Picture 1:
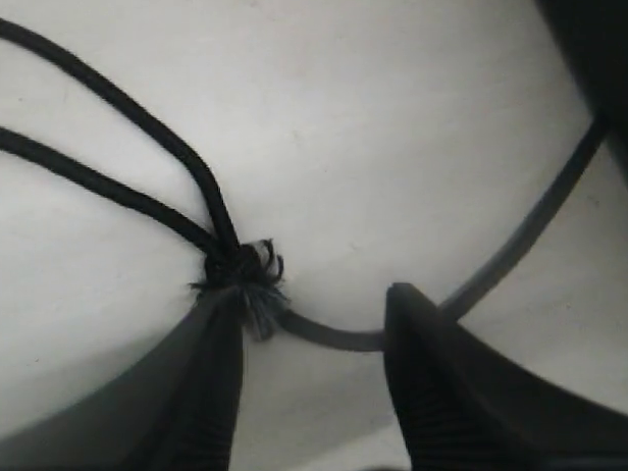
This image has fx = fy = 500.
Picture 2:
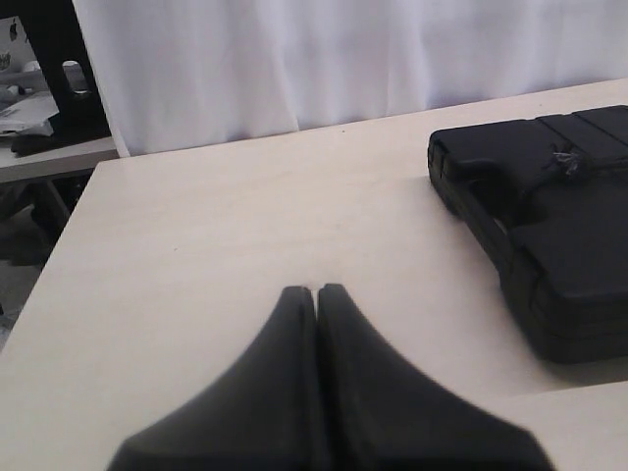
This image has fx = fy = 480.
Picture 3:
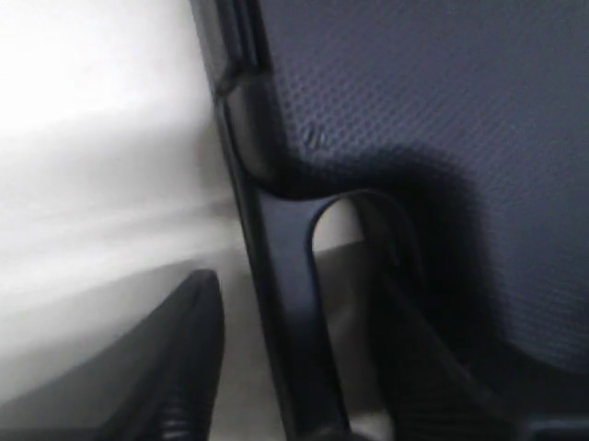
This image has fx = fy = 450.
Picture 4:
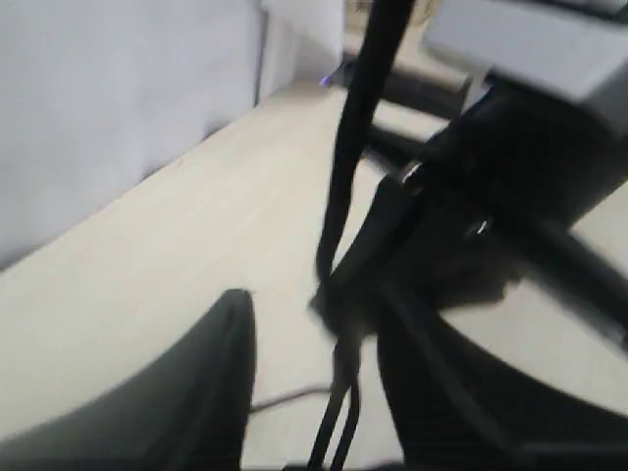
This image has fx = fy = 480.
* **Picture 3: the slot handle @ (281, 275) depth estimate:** 0.105 m
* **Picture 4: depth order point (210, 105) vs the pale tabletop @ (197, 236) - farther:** Point (210, 105)
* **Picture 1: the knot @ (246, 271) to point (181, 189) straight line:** 0.039 m
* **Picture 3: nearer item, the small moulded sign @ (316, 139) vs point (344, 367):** The small moulded sign @ (316, 139)
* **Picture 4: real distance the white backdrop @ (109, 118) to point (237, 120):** 0.285 m
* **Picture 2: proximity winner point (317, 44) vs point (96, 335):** Point (96, 335)
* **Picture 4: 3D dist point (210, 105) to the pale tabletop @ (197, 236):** 0.257 m
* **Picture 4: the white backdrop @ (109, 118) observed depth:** 0.555 m
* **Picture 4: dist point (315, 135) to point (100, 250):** 0.406 m
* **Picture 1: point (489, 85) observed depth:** 0.217 m
